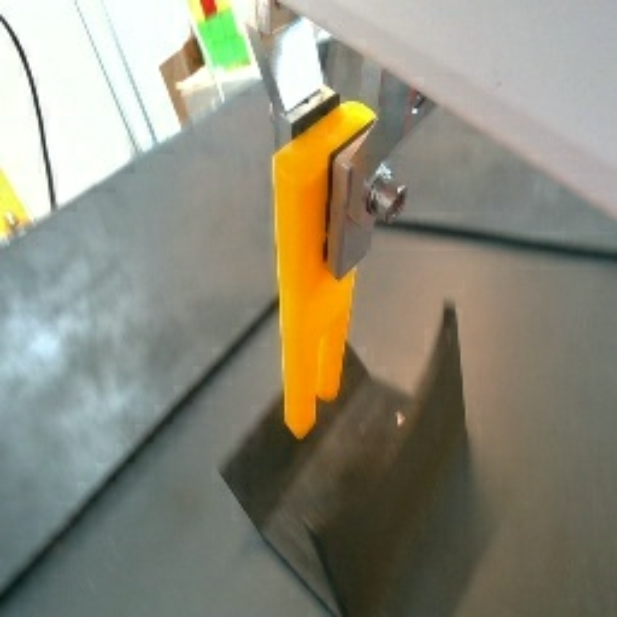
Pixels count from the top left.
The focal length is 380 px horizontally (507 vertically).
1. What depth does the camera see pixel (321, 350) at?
roughly 20.0 centimetres
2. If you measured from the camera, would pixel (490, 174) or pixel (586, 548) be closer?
pixel (586, 548)
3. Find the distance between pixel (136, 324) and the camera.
roughly 36.3 centimetres
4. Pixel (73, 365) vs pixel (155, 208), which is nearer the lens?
pixel (73, 365)
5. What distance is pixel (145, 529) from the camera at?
roughly 28.0 centimetres
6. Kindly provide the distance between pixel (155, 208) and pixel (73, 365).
roughly 14.7 centimetres
